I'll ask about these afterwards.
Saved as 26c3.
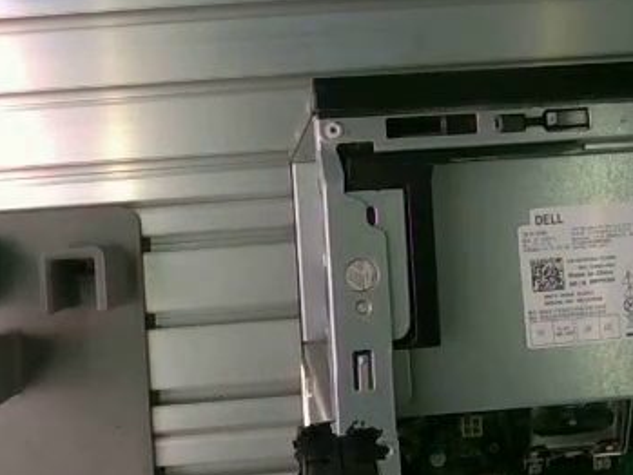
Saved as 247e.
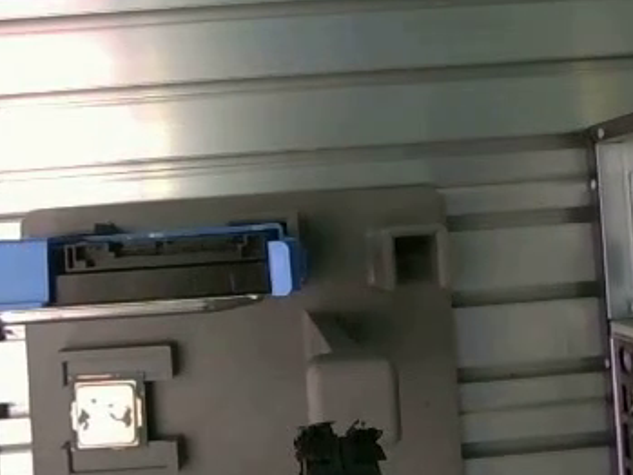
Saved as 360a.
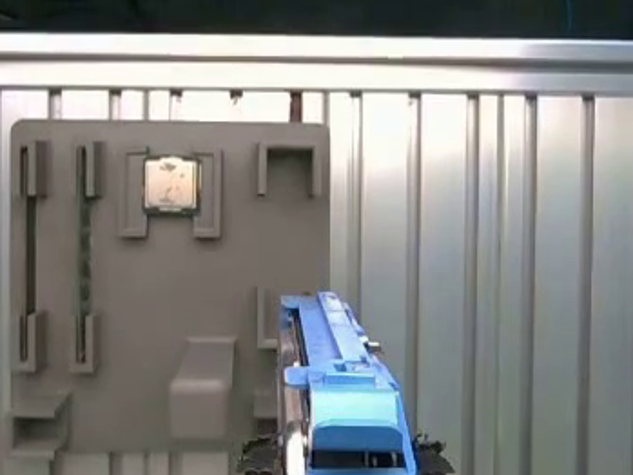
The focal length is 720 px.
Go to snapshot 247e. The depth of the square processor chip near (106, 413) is 348 mm.
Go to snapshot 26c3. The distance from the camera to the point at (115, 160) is 365 mm.
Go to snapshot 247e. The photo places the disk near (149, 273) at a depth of 216 mm.
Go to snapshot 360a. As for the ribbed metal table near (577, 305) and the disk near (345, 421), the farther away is the ribbed metal table.
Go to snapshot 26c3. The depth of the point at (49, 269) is 323 mm.
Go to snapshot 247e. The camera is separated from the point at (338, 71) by 372 mm.
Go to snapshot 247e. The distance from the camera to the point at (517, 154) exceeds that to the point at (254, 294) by 162 mm.
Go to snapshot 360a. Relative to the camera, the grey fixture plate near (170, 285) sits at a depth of 464 mm.
